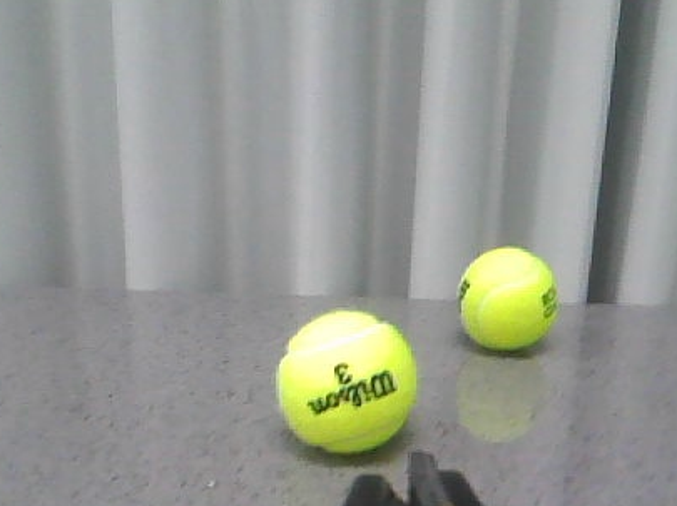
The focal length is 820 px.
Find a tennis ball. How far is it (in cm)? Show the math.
Location: (348, 369)
Opposite edges: (276, 381), (417, 381)
Apparent size = 417 − 276 = 141 px
Physical size ≈ 6.6 cm
Depth = focal length × physical size / apparent size = 820 × 6.6 / 141 = 38.4 cm
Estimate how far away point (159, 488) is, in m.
0.363
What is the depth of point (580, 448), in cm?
41.5
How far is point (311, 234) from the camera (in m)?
0.657
